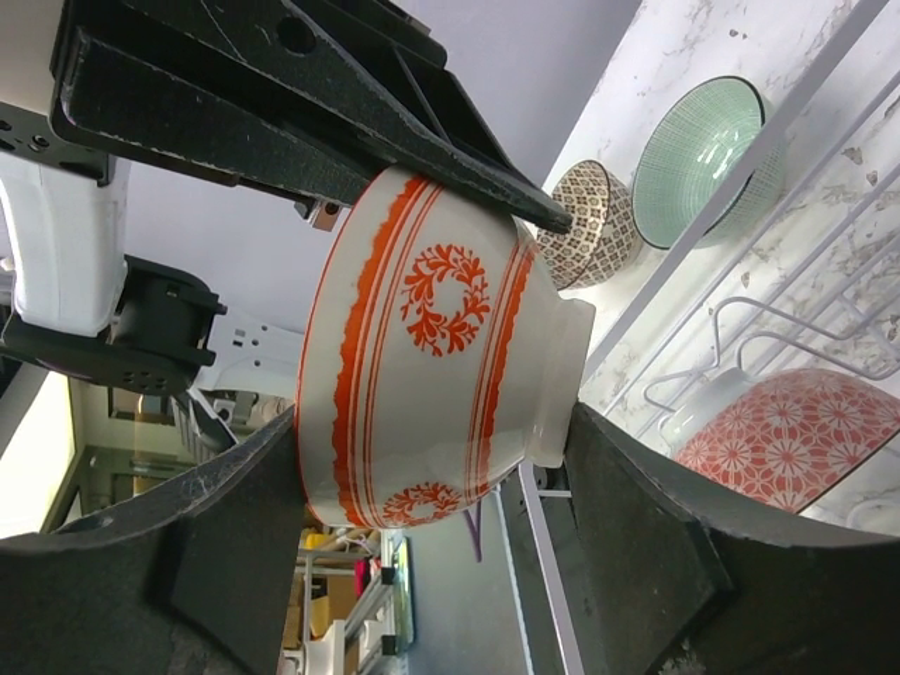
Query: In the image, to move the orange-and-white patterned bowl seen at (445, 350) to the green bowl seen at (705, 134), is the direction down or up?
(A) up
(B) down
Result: (A)
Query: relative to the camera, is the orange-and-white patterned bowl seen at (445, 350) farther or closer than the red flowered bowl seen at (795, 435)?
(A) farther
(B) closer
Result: (B)
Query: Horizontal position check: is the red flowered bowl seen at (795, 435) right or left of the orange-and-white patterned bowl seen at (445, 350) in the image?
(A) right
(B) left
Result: (A)
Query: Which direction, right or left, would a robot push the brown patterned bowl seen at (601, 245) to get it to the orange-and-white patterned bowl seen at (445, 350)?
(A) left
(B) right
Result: (A)
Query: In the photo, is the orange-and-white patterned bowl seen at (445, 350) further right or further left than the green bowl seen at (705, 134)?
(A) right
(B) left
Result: (B)
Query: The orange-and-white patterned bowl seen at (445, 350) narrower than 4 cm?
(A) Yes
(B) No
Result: (B)
